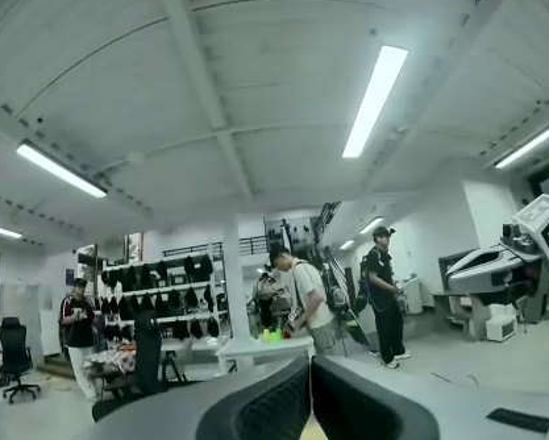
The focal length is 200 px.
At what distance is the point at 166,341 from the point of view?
2.393 meters

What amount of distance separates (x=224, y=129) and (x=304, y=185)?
1.906 metres

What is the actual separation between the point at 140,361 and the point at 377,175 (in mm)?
3756

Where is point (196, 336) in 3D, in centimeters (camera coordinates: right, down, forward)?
(-110.6, 151.9, 235.1)

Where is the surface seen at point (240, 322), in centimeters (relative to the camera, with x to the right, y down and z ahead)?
(-57.1, 155.5, 282.7)

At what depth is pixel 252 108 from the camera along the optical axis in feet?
6.466

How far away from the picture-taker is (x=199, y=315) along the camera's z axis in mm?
2412

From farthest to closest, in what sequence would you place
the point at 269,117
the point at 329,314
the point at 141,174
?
1. the point at 141,174
2. the point at 269,117
3. the point at 329,314

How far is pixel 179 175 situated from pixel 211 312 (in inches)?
76.18

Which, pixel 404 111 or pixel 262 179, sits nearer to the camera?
pixel 404 111

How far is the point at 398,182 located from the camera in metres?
3.490

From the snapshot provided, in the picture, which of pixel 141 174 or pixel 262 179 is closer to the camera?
pixel 141 174

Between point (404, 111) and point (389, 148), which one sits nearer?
point (404, 111)

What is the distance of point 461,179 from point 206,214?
434.7 centimetres

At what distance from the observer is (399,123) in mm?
2120

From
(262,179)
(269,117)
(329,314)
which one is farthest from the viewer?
(262,179)

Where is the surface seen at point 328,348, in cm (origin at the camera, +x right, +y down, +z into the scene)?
(47.3, 115.6, 151.2)

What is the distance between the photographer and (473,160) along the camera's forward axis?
2562mm

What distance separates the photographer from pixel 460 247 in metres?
2.508

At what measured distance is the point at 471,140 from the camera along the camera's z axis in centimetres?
217.4

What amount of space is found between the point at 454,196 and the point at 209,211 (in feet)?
13.890

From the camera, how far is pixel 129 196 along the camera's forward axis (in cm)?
301.0

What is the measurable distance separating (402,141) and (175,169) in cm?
295.2
